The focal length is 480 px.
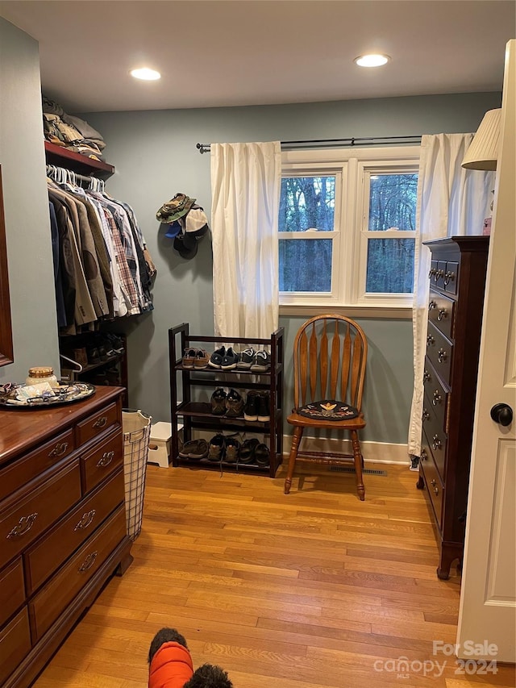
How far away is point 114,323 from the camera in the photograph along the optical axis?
11.7ft

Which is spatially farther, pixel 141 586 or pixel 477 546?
pixel 141 586

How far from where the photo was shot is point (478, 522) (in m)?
1.63

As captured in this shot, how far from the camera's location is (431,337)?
2.60 meters

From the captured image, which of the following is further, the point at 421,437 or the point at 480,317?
the point at 421,437

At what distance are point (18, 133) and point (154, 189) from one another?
130 centimetres

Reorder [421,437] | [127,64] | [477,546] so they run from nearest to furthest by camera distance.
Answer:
[477,546]
[127,64]
[421,437]

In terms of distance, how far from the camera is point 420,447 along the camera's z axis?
3.10m

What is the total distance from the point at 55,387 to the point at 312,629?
139 centimetres

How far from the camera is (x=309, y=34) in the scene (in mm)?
2146

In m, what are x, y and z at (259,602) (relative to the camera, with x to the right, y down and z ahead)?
(0.01, 1.08, 2.00)

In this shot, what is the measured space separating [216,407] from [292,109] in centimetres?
201

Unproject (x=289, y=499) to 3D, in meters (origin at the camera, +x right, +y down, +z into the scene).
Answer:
(0.18, 0.92, 2.86)

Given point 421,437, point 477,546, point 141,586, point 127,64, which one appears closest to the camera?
point 477,546

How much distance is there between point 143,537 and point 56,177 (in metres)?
2.08

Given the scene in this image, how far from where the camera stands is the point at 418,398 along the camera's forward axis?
317cm

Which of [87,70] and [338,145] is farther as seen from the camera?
[338,145]

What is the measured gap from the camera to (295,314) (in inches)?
131

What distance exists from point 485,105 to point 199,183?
1.85 meters

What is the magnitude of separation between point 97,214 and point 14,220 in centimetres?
71

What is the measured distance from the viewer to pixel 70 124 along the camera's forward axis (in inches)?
118

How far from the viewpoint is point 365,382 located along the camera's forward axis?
10.9 feet

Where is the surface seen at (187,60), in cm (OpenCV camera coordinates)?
(-36, -143, 243)
